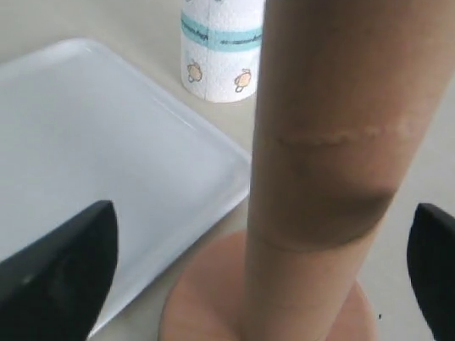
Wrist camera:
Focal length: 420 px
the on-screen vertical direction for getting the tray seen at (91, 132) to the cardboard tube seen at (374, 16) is up
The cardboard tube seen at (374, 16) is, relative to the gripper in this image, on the right.
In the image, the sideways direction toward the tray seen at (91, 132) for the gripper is left.
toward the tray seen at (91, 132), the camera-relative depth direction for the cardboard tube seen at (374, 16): farther
